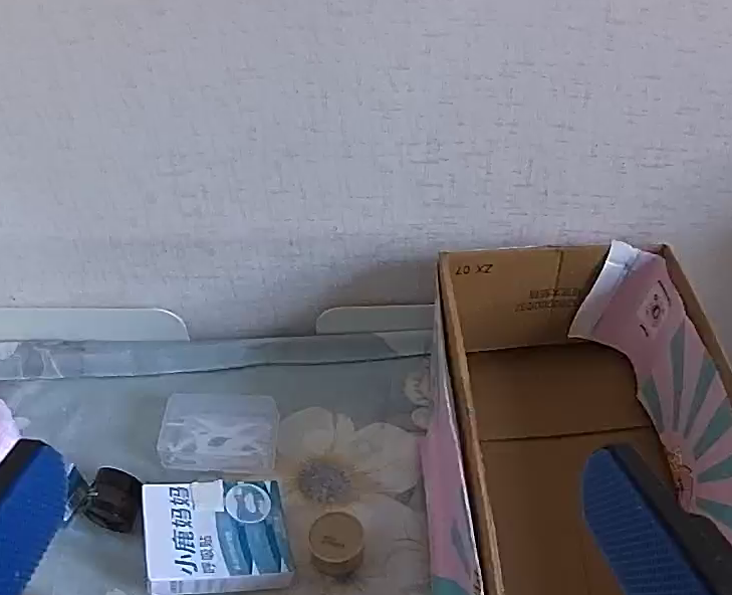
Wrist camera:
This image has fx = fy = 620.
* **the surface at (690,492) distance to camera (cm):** 38.3
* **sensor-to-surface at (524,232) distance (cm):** 46.0
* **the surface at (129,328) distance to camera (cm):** 48.1
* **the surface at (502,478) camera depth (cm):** 40.3
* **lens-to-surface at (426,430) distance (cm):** 43.5
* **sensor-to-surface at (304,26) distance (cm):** 33.7
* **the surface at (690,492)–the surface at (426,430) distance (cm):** 20.1
